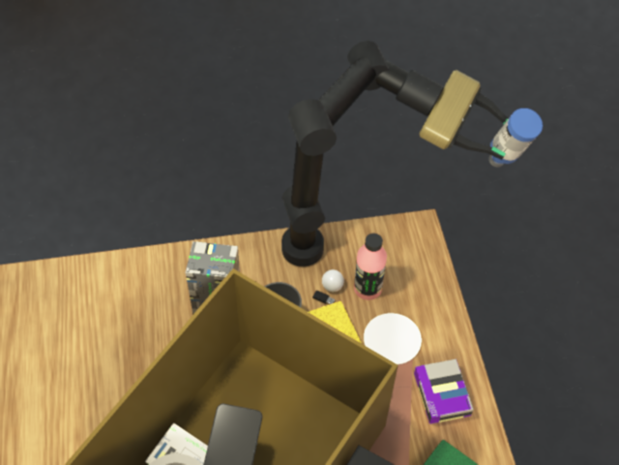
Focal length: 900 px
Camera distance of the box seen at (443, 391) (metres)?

1.50 metres

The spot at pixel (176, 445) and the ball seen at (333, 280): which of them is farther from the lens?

the ball seen at (333, 280)

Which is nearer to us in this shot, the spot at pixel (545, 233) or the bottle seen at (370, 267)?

the bottle seen at (370, 267)

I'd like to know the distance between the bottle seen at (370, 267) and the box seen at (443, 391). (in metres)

0.24 metres

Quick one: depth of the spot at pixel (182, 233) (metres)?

2.69 metres

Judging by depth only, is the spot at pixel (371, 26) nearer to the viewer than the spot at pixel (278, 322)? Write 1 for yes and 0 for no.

0

